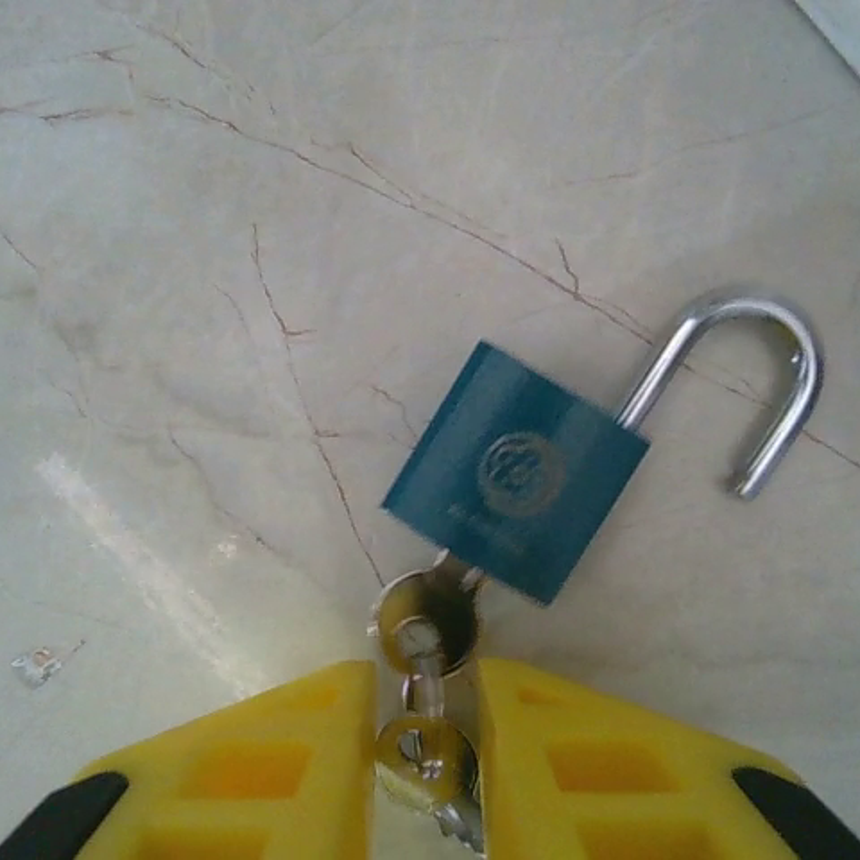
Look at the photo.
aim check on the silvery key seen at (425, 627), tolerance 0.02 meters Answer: yes
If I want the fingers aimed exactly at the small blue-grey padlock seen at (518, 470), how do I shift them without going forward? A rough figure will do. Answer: right 0.01 meters; up 0.03 meters
